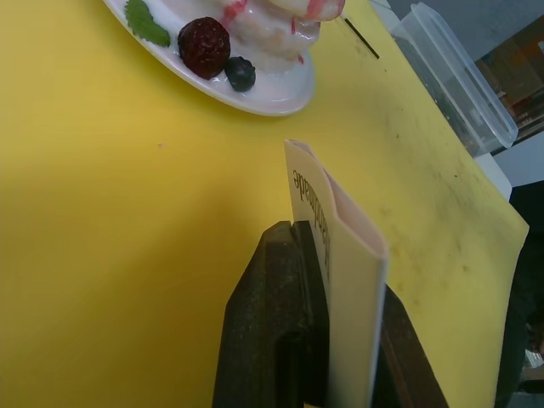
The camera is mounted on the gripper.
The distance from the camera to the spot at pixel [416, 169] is 0.270 m.
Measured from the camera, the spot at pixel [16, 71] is 0.095 m away.
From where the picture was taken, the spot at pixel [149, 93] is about 0.125 m away.
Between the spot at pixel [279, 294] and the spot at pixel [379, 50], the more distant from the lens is the spot at pixel [379, 50].
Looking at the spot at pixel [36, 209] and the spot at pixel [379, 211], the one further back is the spot at pixel [379, 211].
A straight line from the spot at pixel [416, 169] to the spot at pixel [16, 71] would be 0.258 m long.
